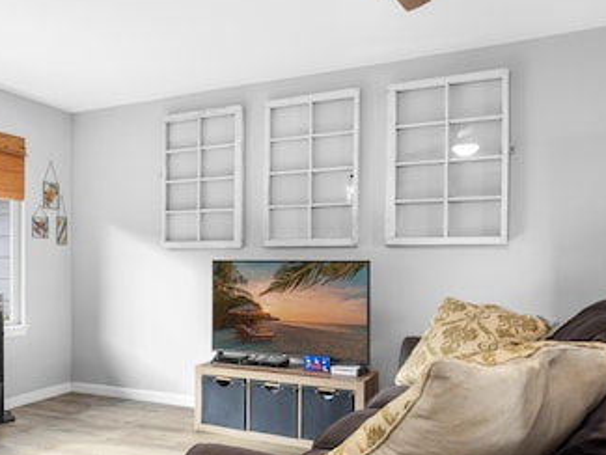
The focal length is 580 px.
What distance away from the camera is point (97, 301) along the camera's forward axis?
4.79 metres

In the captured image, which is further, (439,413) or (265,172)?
(265,172)

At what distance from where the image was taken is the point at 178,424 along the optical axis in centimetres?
393

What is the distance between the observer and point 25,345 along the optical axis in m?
4.37

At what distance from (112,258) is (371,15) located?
284 cm

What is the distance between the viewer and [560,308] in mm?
3568

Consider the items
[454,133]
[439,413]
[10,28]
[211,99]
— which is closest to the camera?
[439,413]

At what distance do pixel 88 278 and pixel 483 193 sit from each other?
3.24 m

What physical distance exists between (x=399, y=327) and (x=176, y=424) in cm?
169

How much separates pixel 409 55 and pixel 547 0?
0.90m

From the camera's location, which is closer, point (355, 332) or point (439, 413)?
point (439, 413)

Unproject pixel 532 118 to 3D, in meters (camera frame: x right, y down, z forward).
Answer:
(1.35, -0.64, 3.69)

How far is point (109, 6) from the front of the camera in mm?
3035

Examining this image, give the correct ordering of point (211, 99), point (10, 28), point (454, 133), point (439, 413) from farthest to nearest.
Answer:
point (211, 99) > point (454, 133) > point (10, 28) > point (439, 413)

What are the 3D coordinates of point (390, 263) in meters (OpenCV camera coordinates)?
(0.57, 0.25, 3.93)

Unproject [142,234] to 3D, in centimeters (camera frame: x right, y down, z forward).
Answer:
(-133, 6, 465)

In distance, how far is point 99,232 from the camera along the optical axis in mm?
4815

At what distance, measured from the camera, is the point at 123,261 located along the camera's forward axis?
15.4 feet

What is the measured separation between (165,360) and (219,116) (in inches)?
78.0

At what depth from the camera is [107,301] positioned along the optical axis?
4.74m

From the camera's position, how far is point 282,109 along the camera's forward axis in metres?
4.27

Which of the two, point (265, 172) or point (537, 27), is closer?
point (537, 27)

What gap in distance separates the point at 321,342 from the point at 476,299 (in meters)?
1.00
